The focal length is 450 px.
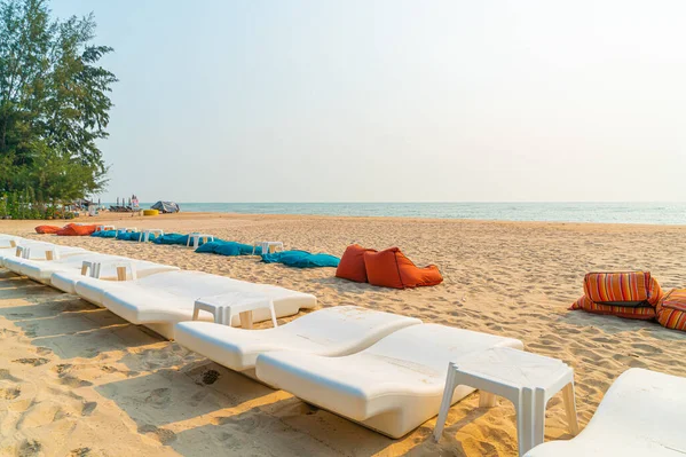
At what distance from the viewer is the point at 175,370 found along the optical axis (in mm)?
2869

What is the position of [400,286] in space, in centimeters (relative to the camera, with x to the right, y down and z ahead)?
(73, 74, 569)

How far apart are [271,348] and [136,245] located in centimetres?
926

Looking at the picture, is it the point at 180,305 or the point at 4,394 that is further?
the point at 180,305

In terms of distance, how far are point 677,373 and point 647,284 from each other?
155 cm

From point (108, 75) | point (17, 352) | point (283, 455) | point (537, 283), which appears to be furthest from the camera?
point (108, 75)

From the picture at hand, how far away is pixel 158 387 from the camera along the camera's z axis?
2603 mm

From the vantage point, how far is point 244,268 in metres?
7.15

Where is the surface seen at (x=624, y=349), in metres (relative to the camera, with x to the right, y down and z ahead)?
(2.15, 0.93, 3.41)

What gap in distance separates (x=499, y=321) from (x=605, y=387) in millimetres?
1488

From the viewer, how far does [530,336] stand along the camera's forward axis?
12.2 ft

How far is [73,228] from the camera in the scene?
13.1 meters

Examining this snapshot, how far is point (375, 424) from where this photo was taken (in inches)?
83.0

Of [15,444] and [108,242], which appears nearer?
[15,444]

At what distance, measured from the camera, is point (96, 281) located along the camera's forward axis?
3.81 m

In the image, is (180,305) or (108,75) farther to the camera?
(108,75)

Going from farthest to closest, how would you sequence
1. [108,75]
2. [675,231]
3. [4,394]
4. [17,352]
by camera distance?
[108,75], [675,231], [17,352], [4,394]

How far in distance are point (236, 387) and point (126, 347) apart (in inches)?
45.4

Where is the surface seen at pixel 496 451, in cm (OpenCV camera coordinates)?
(69, 100, 201)

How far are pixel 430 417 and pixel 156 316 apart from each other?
193cm

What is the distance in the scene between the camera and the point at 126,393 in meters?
2.51

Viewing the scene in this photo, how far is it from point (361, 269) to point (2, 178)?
22.6 metres

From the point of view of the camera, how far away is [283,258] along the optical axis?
7.65 metres
